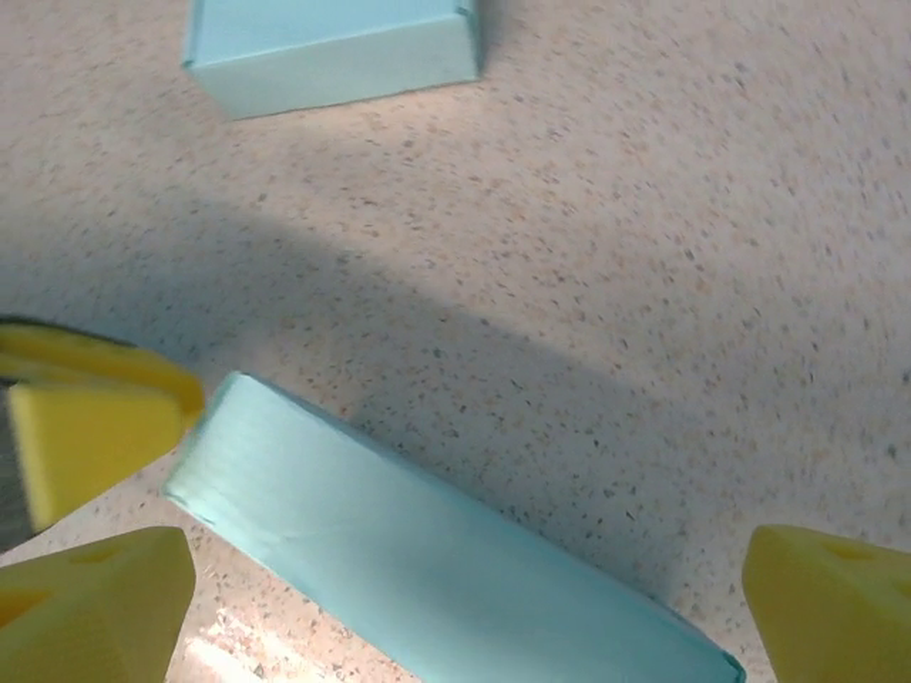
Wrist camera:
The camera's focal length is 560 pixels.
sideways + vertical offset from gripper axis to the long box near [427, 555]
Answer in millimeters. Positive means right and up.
[-9, -35]
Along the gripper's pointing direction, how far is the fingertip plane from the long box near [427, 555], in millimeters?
32
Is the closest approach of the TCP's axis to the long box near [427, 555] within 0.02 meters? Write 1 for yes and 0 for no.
0
